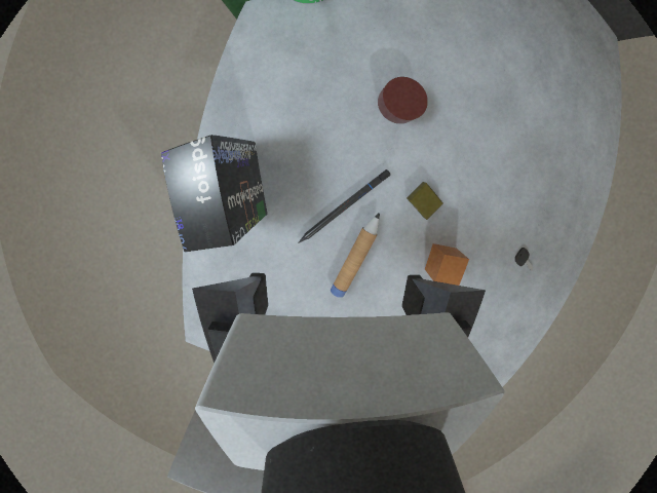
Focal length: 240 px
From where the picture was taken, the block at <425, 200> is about 0.230 metres away.
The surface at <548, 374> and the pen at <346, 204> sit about 2.734 metres from each other.
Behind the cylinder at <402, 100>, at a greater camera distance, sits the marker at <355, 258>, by 0.066 metres.
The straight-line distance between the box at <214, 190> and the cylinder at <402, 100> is 0.176 metres.
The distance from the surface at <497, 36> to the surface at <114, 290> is 1.917 metres.
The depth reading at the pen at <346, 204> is 0.240 metres.
